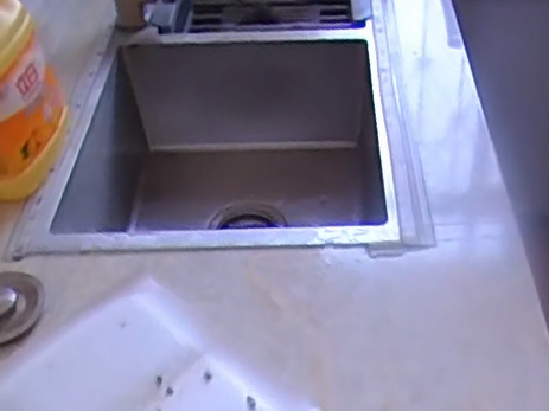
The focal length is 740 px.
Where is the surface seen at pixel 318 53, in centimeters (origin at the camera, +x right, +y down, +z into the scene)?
(7.0, -24.3, 116.9)

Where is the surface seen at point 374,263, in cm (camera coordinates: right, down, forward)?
(10.0, 5.8, 73.6)

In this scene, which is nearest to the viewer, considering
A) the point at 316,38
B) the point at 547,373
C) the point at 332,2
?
the point at 547,373

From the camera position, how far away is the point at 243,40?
1.150 m

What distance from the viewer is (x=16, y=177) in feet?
2.663

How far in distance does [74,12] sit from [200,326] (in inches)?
24.82

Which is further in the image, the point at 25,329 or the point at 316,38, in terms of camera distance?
the point at 316,38

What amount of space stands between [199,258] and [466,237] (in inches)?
10.84

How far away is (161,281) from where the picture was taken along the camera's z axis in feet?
2.476

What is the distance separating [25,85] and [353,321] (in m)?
0.428

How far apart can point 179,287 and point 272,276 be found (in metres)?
0.092

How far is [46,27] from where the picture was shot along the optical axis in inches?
43.27

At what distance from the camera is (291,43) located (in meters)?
1.143

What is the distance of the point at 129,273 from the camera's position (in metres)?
0.767

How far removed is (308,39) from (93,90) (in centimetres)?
34.3

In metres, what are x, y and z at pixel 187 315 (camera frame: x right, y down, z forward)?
(-0.082, 0.104, 0.715)

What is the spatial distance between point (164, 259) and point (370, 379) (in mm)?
251

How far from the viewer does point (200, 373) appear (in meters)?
0.660

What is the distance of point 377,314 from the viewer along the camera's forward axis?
0.699 metres

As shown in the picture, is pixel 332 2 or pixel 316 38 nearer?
pixel 316 38

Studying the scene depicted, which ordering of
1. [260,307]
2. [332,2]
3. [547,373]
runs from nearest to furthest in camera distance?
[547,373], [260,307], [332,2]

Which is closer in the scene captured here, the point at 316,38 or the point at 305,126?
the point at 316,38

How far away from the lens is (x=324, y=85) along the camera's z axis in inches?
49.09
